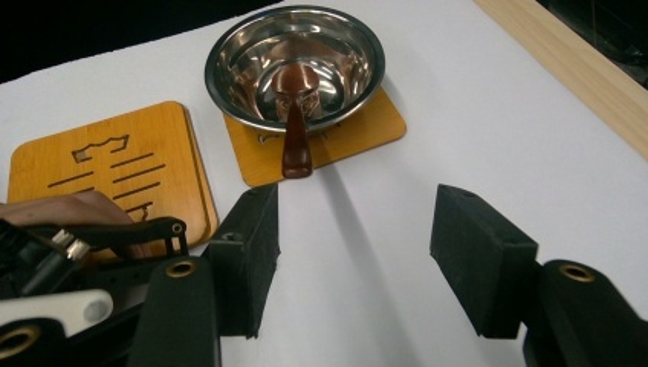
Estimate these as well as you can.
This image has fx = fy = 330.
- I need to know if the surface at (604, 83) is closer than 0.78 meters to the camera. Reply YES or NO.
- YES
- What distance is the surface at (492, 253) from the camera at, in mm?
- About 73 millimeters from the camera.
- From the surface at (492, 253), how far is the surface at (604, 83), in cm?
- The distance is about 36.1 centimeters.
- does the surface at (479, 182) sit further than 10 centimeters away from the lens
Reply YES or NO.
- YES
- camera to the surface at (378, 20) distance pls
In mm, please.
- The surface at (378, 20) sits about 351 millimeters away.
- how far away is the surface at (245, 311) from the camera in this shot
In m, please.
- Somewhere near 0.074 meters.
